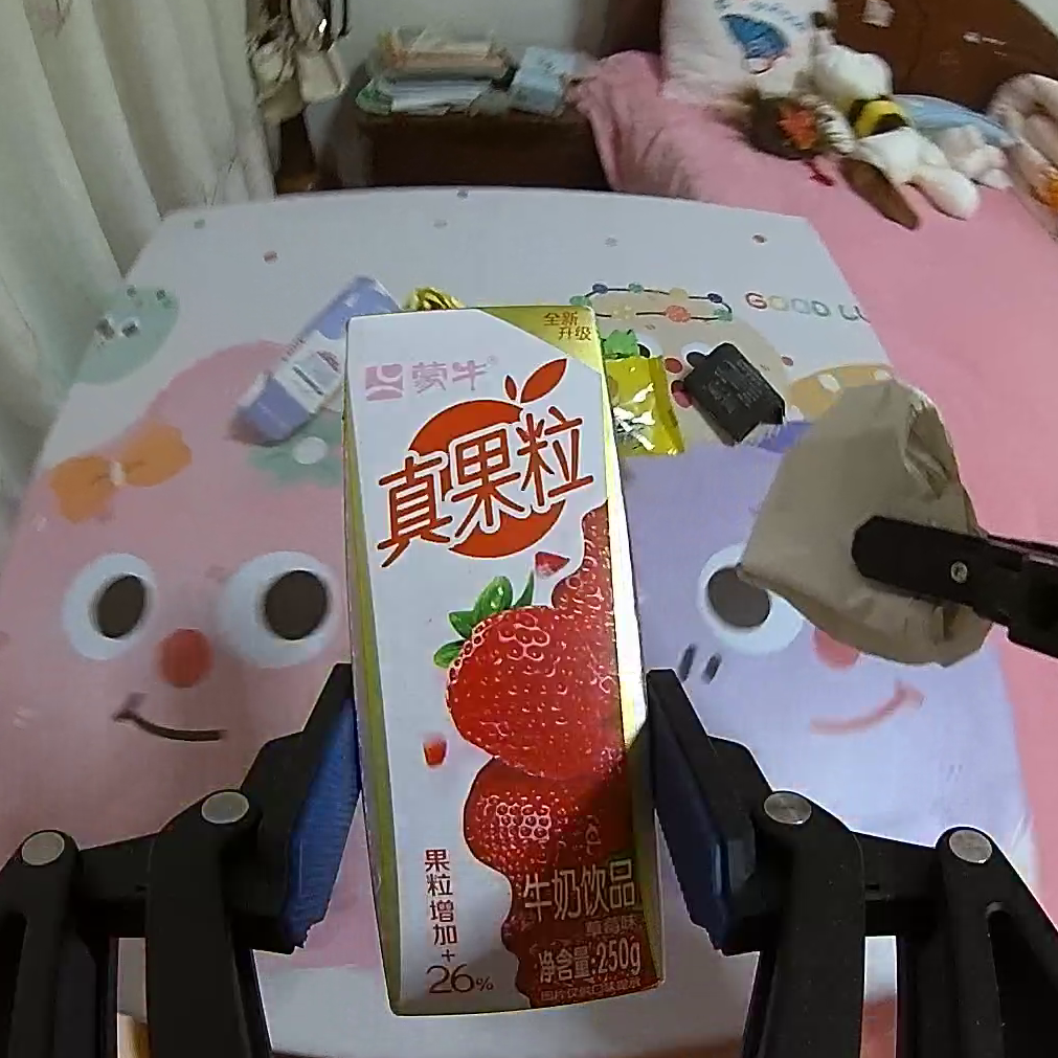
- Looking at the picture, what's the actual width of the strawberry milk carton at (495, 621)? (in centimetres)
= 4.1
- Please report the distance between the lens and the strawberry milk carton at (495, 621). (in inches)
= 3.6
